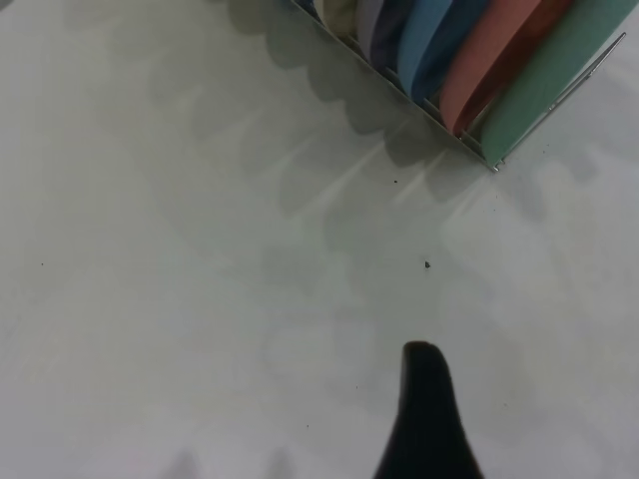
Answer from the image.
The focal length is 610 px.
In camera coordinates, the spot at pixel (257, 65) has a depth of 45.5 centimeters.
From the lens, the spot at pixel (35, 440) is about 32.7 centimeters away.
The actual distance between the spot at pixel (25, 192) and the spot at pixel (244, 334) is close to 15.8 centimeters.
In this image, the depth of the spot at pixel (244, 334) is roughly 37.8 centimeters.
